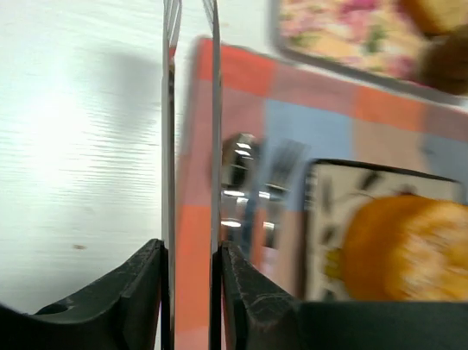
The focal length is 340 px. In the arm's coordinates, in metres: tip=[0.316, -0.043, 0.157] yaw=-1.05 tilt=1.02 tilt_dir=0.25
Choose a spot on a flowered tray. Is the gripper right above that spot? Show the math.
Flowered tray: at (370, 36)
Where the gripper would land: (132, 243)
Gap right in the image ≈ 0.250 m
Gap up in the image ≈ 0.223 m
Image right, in the arm's axes = (cos(yaw), sin(yaw)) = (cos(-1.05), sin(-1.05)) = (0.498, -0.867)
Image up, in the arm's axes = (-sin(yaw), cos(yaw)) = (0.867, 0.498)
Move = gap right * image right + gap up * image up = 0.250 * (0.498, -0.867) + 0.223 * (0.867, 0.498) = (0.318, -0.106) m
Goal = tip + move = (0.316, -0.043) + (0.318, -0.106) = (0.634, -0.149) m
Length of the move = sqrt(0.318^2 + (-0.106)^2) = 0.335 m
Lined up (within 0.02 m)? 0.335 >= 0.02, so no
